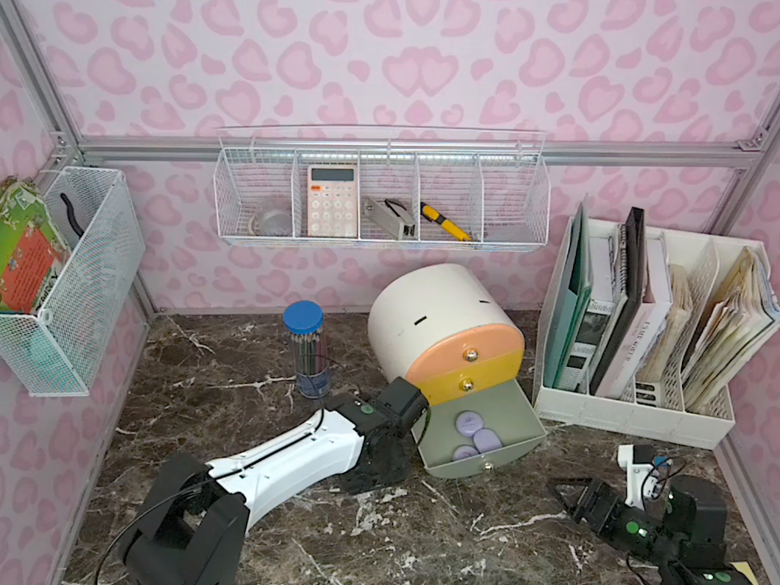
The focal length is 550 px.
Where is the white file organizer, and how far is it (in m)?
(629, 331), 0.855 m
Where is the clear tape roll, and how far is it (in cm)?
(277, 223), 99.6 cm
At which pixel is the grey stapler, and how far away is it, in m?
(383, 211), 1.034 m
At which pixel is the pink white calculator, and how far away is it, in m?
(332, 193), 0.965 m
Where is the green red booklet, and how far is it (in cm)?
(15, 250), 74.0 cm
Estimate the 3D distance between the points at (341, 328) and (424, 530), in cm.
48.3
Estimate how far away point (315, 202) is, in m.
0.967
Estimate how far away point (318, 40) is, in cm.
85.9
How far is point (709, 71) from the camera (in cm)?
88.9
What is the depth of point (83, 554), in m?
0.893
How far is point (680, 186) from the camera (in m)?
1.047
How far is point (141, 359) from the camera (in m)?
1.185
